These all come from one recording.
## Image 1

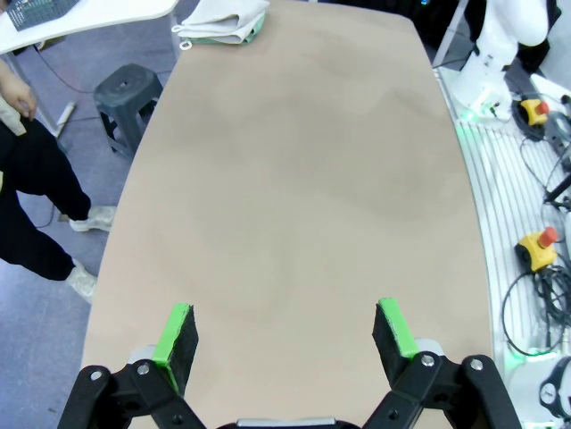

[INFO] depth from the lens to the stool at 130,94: 123.2 centimetres
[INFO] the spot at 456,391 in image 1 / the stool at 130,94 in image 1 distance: 148.6 centimetres
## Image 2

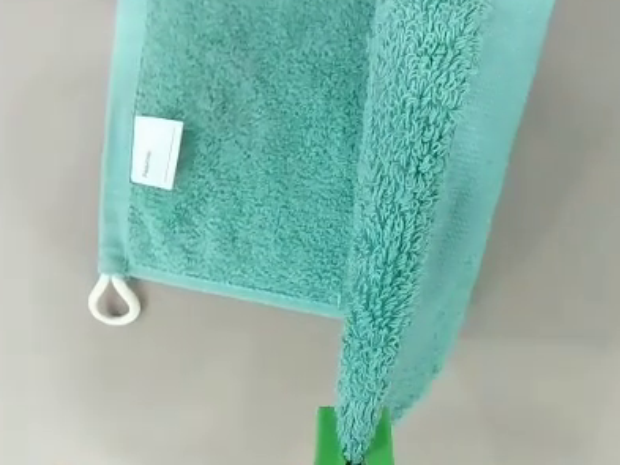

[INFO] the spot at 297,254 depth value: 26.3 centimetres
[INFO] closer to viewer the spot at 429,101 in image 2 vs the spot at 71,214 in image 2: the spot at 429,101 in image 2
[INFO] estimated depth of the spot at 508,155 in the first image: 74.6 centimetres
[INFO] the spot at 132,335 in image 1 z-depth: 38.8 centimetres
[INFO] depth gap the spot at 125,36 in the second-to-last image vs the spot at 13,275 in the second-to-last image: 92.5 centimetres
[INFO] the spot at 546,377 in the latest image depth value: 25.3 centimetres
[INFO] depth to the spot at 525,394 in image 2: 25.8 centimetres
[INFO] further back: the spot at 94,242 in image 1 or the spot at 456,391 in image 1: the spot at 94,242 in image 1
